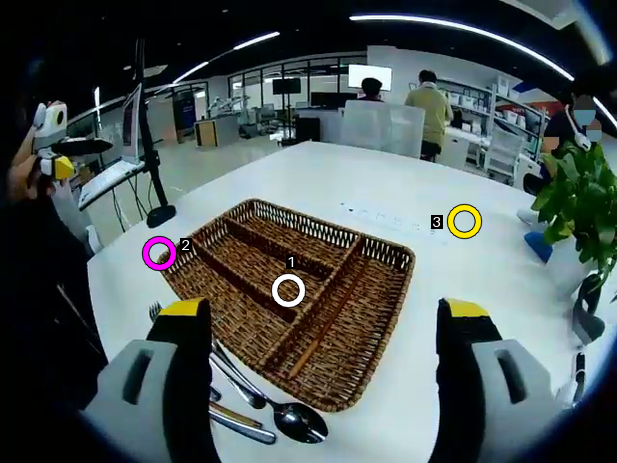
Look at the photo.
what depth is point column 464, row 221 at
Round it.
46 cm
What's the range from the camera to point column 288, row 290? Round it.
29 cm
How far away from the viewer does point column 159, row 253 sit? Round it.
34 cm
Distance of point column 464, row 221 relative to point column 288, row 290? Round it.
49 cm
